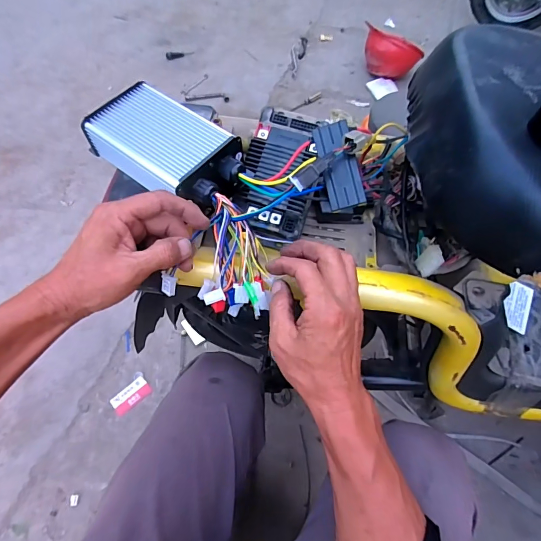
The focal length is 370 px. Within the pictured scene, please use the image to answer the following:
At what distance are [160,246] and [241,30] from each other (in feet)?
5.460

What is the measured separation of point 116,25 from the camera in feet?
5.361

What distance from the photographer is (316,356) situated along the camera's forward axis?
0.314 metres

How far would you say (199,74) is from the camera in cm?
146.1

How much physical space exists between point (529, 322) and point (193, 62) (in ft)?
4.878

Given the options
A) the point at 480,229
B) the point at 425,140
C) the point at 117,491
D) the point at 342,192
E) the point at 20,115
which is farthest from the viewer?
the point at 20,115

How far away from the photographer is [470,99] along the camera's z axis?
296mm

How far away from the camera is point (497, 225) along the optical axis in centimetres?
28.1

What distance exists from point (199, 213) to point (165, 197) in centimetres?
3.3

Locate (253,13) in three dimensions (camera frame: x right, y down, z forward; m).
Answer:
(-0.077, -1.156, 1.685)

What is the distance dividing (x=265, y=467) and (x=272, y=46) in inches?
61.48

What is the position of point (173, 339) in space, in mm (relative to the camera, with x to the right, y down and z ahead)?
(-250, 177, 961)

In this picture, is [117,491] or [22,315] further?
[117,491]

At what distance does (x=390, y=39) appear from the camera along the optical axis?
52.03 inches

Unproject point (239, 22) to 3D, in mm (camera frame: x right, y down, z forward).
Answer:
(-137, -1094, 1652)

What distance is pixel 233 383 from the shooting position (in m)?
0.486

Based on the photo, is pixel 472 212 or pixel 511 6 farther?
pixel 511 6

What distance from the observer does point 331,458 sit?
1.058 feet

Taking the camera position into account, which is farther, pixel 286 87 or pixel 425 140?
pixel 286 87

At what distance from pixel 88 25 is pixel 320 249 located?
1.865m

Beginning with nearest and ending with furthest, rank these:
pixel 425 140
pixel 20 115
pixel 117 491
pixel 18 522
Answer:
pixel 425 140
pixel 117 491
pixel 18 522
pixel 20 115

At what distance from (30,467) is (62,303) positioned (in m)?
0.730

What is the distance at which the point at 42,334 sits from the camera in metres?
0.311
